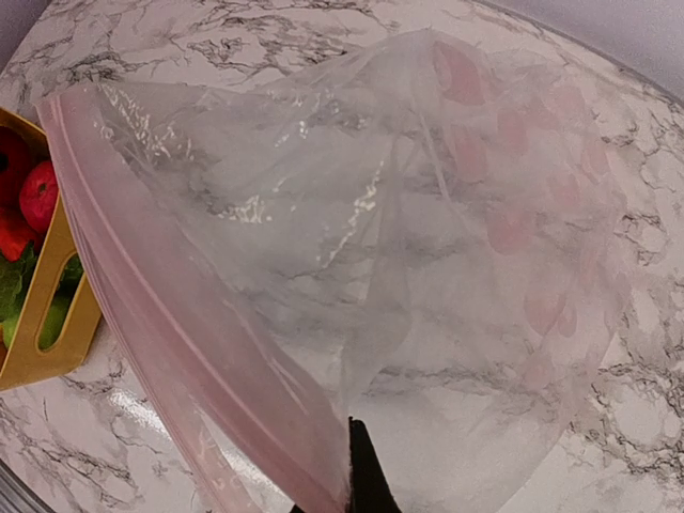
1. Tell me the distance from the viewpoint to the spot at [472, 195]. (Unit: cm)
29.0
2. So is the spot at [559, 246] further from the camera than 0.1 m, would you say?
Yes
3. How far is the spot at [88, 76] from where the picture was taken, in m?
0.351
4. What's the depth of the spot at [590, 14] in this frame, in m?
0.282
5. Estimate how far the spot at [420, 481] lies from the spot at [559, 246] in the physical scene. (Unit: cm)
22.4
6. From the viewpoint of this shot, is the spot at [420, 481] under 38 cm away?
Yes
